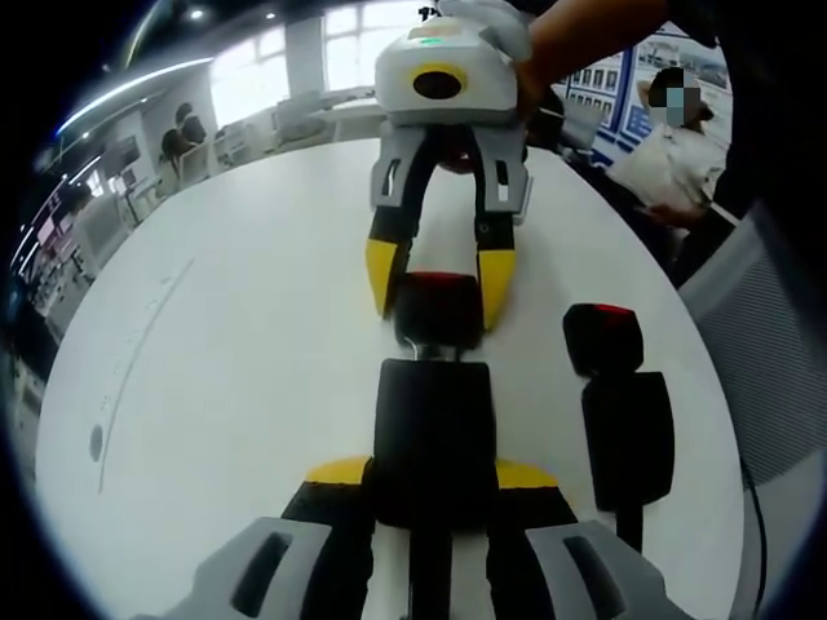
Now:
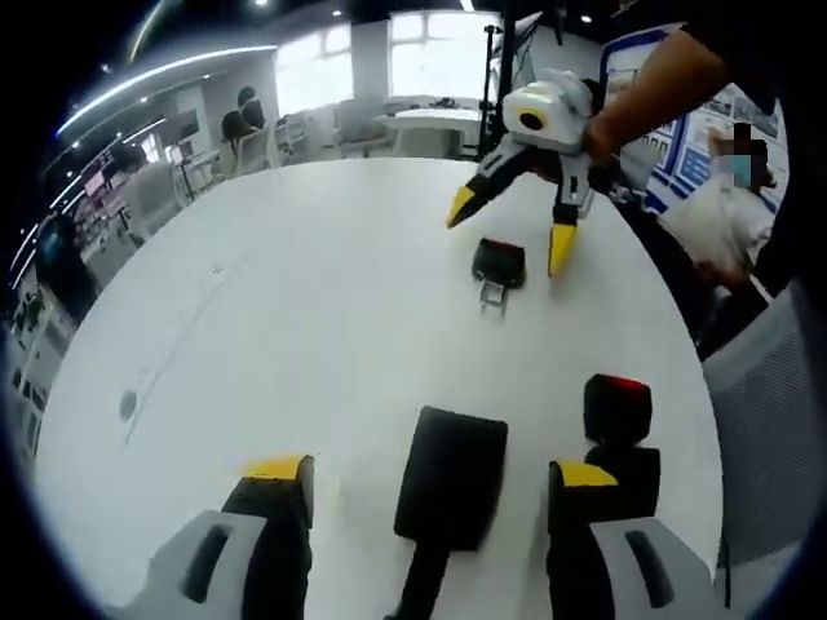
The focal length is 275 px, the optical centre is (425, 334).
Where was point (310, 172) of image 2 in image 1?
[250, 172]
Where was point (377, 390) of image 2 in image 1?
[336, 365]
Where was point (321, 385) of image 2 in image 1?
[274, 371]
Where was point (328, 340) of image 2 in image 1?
[278, 323]
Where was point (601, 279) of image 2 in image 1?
[559, 224]
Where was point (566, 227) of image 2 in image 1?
moved
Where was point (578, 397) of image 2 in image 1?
[559, 338]
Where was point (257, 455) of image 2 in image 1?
[220, 461]
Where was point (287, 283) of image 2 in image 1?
[232, 277]
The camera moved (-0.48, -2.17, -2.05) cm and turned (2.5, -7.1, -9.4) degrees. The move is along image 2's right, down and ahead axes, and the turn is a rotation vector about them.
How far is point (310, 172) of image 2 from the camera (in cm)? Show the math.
In image 1: (250, 172)
Lens distortion: too large to triangulate
Depth by eye ≈ 55.3 cm
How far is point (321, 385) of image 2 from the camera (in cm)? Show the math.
In image 1: (274, 371)
Lens distortion: too large to triangulate
Depth by eye ≈ 19.4 cm
